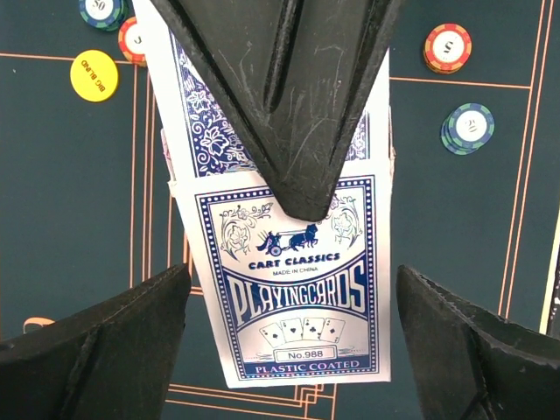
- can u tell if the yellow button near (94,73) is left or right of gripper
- Left, no doubt.
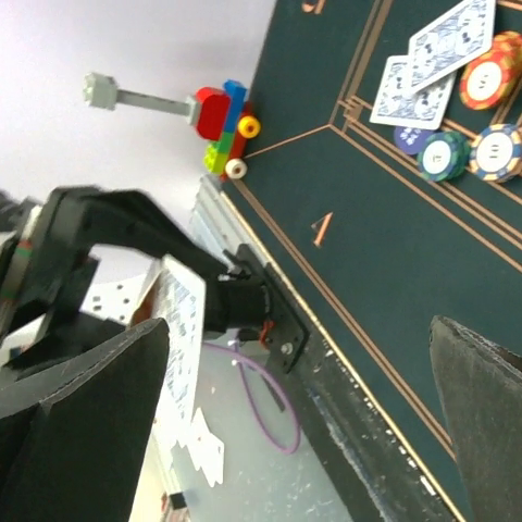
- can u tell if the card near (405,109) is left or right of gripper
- Right, no doubt.
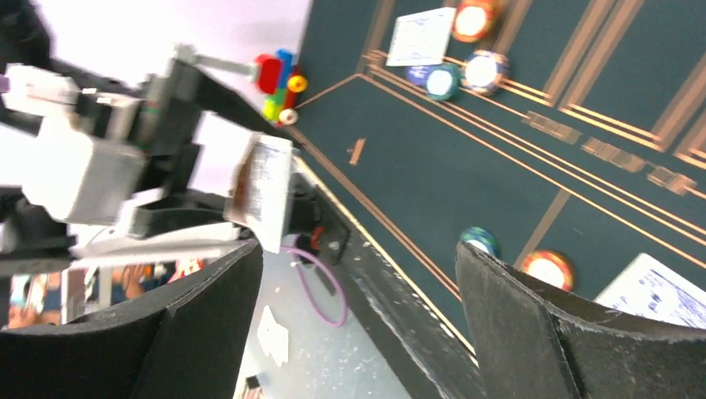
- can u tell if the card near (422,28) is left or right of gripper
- Right, no doubt.
